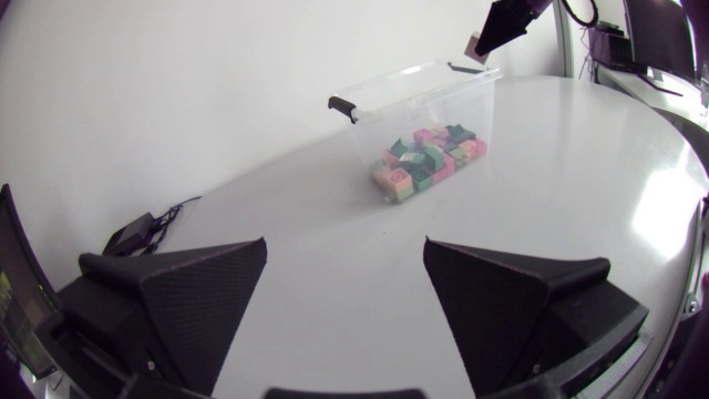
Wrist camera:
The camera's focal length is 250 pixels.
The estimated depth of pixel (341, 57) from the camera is 26.2 in.
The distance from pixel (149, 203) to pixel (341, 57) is 31.2 in.
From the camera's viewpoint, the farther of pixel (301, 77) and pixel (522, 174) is pixel (301, 77).
